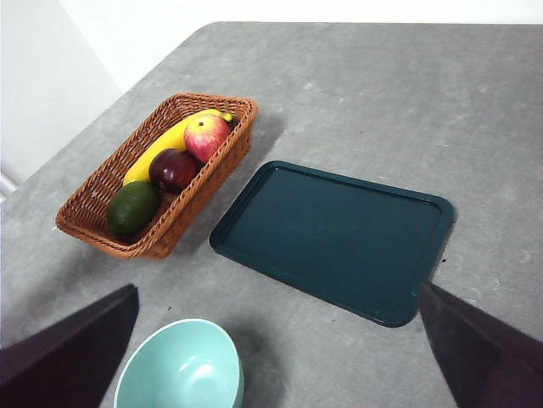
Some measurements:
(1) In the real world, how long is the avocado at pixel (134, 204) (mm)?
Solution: Around 83 millimeters long.
